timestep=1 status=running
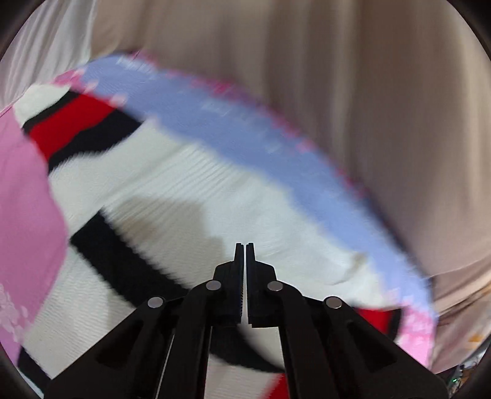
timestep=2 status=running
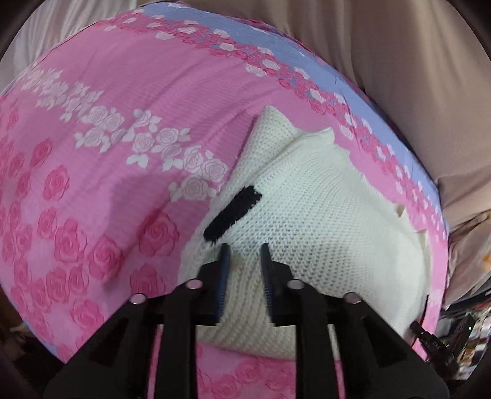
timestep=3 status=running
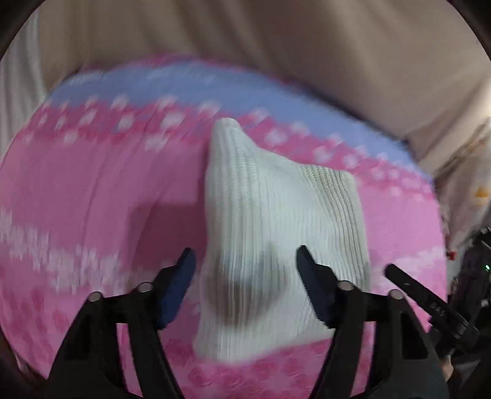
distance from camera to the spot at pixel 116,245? 20.9 cm
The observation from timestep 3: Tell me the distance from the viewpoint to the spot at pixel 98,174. 24.2 cm
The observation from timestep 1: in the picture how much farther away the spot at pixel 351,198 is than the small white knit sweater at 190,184 12.1 cm
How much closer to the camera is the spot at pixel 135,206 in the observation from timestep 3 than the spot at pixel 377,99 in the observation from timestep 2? 20.1 cm
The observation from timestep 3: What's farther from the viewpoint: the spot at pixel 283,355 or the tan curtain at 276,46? The tan curtain at 276,46
